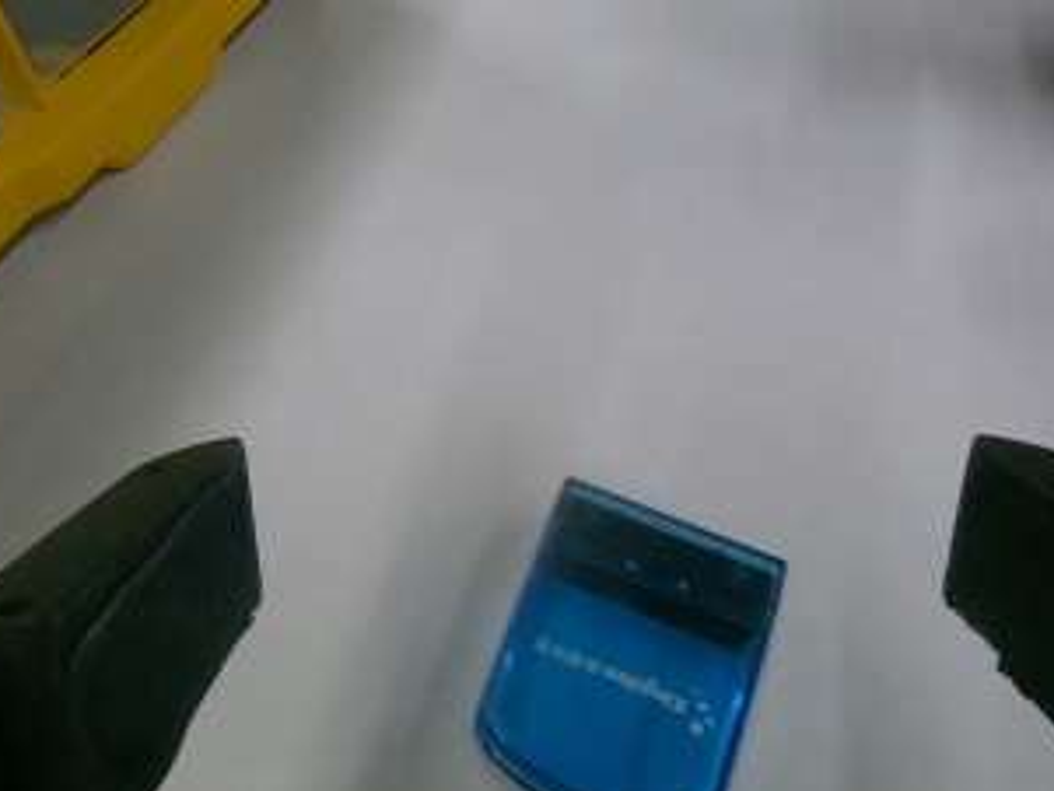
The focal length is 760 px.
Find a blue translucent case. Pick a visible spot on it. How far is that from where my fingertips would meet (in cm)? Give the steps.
Where the fingertips would meet: pixel (586, 470), depth ≈ 11.4 cm
Blue translucent case: pixel (639, 638), depth ≈ 15.1 cm
Ahead = object depth − fingertip depth = 15.1 − 11.4 = 3.7 cm
Right of the fingertips ≈ 1.4 cm
Down from the fingertips ≈ 3.6 cm
Total distance = √(ahead² + right² + down²) = √(3.7² + 1.4² + 3.6²) = 5.3 cm
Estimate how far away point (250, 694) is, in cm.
15.6
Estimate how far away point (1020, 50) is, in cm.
31.3
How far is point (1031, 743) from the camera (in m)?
0.166
